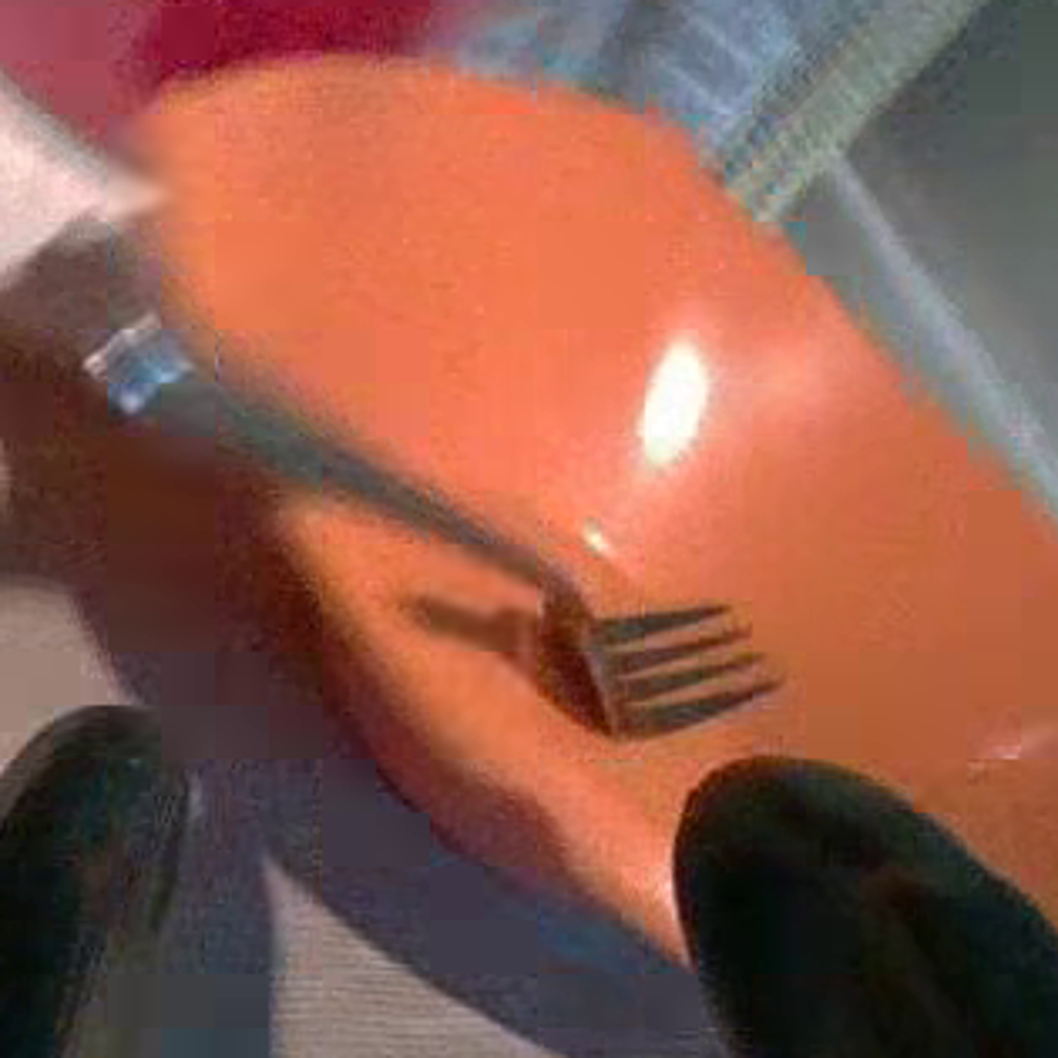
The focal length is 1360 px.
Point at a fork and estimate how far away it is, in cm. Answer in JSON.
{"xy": [676, 670], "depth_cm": 23.8}
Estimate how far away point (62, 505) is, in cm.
20.2
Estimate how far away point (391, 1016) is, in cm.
17.8
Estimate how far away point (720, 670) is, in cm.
23.9
